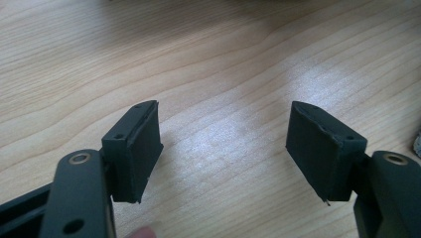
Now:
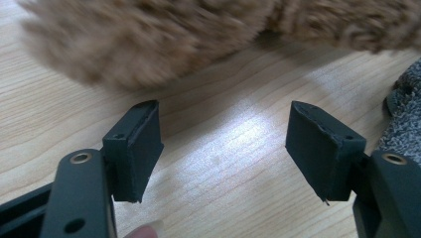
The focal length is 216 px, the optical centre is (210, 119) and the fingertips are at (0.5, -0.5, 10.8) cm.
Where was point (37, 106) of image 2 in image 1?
[52, 73]
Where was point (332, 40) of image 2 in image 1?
out of view
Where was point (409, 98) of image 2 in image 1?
out of view
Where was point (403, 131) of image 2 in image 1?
out of view
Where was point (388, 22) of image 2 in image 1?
out of view
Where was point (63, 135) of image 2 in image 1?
[79, 103]
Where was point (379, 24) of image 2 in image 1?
out of view
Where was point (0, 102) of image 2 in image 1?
[15, 69]
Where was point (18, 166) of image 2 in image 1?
[35, 133]
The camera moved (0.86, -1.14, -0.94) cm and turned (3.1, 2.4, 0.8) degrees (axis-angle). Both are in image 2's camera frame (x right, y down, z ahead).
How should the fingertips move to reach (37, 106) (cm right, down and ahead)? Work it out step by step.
Same point in image 1: (52, 73)
Lens distortion: small
Corrected for the turn = (52, 73) rotated by (-3.1, -2.4, -0.8) degrees = (39, 86)
Disparity in y = 86 - 106 = -20 px
Pixels from centre = 86 - 119 = -33 px
Depth = (focal length * move down - pixels from centre * move ahead) / disparity = (216 * (-1.14) - (-33) * (-0.94)) / (-20) = (-246.24 - 31.02) / (-20) = -277.26 / (-20) = 13.9 cm
Right of the camera: about -11.3 cm
Down from the camera: about -0.8 cm
From the fingertips = (right, down, depth) - fingertips = (-11.3, -0.8, 13.9) - (0.5, -0.5, 10.8) = (-11.8, -0.3, 3.1) cm
Would closing now pinch that exact spot? no
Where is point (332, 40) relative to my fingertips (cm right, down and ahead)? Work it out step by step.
Same point in image 1: out of view, so can't triangulate
Depth by eye: about 12.8 cm
Right of the camera = (x - centre x) * depth / focal length = (332 - 210) * 12.8 / 216 = 7.2 cm
Down from the camera = (y - centre y) * depth / focal length = (40 - 119) * 12.8 / 216 = -4.7 cm
From the fingertips = (right, down, depth) - fingertips = (7.2, -4.7, 12.8) - (0.5, -0.5, 10.8) = (6.7, -4.2, 2.0) cm
Would closing now pinch that exact spot? no
